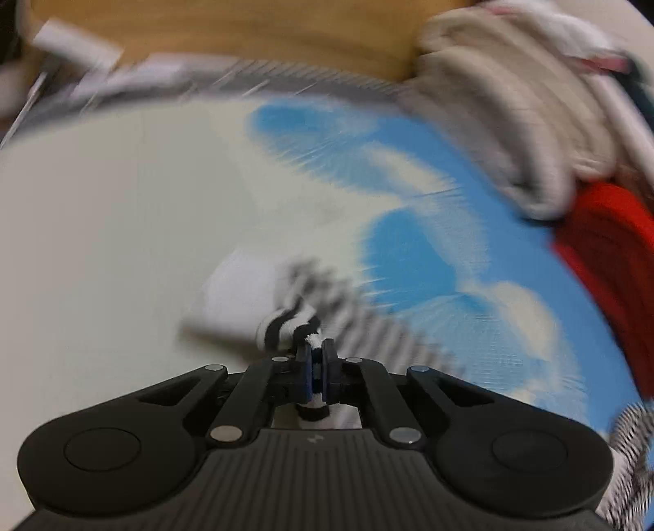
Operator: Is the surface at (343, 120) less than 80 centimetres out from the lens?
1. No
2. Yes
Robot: 2. Yes
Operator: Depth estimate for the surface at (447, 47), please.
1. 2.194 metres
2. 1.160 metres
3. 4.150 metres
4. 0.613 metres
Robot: 4. 0.613 metres
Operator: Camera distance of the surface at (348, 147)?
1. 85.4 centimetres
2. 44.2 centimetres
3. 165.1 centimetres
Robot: 2. 44.2 centimetres
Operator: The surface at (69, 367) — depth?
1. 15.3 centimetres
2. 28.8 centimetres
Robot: 1. 15.3 centimetres
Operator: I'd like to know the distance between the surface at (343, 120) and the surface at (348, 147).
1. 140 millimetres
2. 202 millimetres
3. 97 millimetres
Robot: 3. 97 millimetres
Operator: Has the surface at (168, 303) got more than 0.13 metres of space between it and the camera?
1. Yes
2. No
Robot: 1. Yes
